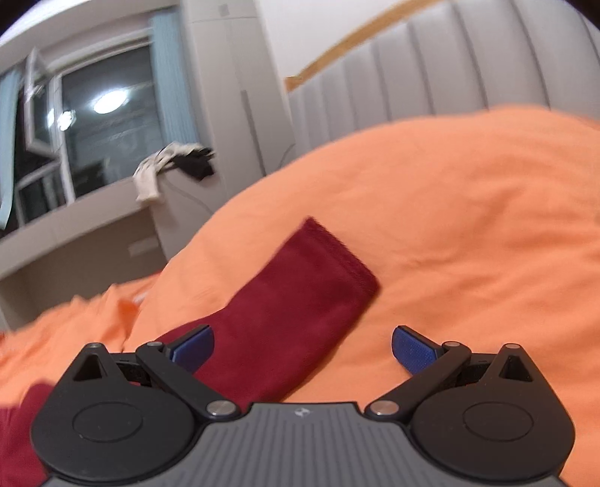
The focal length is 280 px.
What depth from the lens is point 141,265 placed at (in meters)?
1.864

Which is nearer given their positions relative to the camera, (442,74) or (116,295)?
(116,295)

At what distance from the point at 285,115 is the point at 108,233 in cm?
153.6

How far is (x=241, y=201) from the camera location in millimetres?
341

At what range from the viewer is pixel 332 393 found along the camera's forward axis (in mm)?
150

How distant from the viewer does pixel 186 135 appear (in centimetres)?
178.9

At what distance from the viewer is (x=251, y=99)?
1.560 meters

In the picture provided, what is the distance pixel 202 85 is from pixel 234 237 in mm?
1642

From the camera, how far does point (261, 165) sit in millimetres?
1670

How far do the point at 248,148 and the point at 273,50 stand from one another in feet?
2.533

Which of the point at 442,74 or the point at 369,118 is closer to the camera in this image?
the point at 442,74

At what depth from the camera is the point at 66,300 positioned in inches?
62.02

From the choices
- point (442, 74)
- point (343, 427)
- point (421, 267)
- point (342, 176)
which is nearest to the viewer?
point (343, 427)

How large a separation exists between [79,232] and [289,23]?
5.821ft

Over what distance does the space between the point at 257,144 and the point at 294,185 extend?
1534mm

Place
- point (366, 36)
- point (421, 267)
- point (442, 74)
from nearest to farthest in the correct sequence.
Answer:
point (421, 267)
point (442, 74)
point (366, 36)

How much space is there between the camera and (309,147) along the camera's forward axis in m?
1.202

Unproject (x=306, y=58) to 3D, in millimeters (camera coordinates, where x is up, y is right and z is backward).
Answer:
(1157, 16, -1276)

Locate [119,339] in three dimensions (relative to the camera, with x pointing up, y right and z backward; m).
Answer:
(-0.098, -0.233, -0.286)

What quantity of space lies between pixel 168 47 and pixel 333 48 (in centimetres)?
166.1

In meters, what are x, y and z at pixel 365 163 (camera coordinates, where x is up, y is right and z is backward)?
(0.092, 0.057, -0.246)

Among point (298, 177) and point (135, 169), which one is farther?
point (135, 169)

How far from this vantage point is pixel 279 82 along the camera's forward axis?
1.615m
